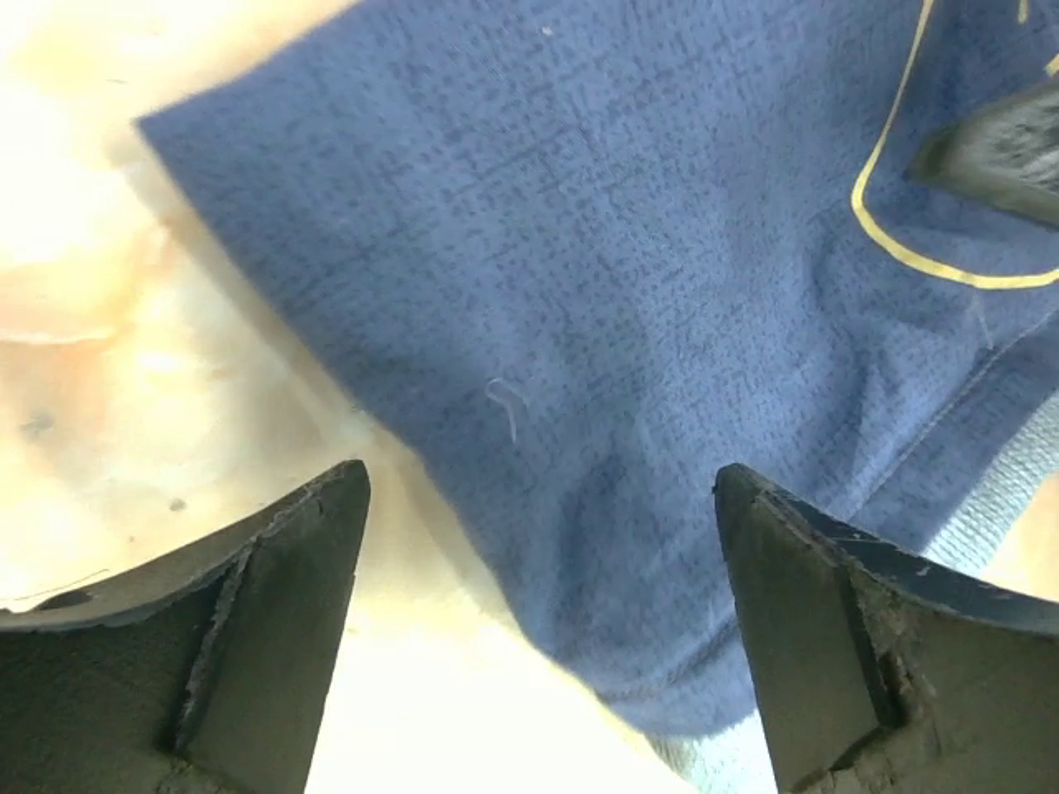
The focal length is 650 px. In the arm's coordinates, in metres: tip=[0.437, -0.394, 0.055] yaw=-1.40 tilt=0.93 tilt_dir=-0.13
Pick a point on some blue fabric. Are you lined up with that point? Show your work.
Blue fabric: at (629, 331)
Going straight down, the gripper lands at: (542, 481)
Error right in the image ≈ 0.018 m
Error up in the image ≈ 0.034 m
Image right, in the arm's axes = (cos(yaw), sin(yaw)) = (cos(-1.40), sin(-1.40)) = (0.170, -0.985)
Image up, in the arm's axes = (-sin(yaw), cos(yaw)) = (0.985, 0.170)
Move = error right × image right + error up × image up = 0.018 × (0.170, -0.985) + 0.034 × (0.985, 0.170) = (0.037, -0.012) m
New position = tip + move = (0.437, -0.394) + (0.037, -0.012) = (0.474, -0.406) m
Length of the move = √(0.037² + (-0.012)²) = 0.039 m
Lined up (within 0.02 m)? 0.039 ≥ 0.02, so no
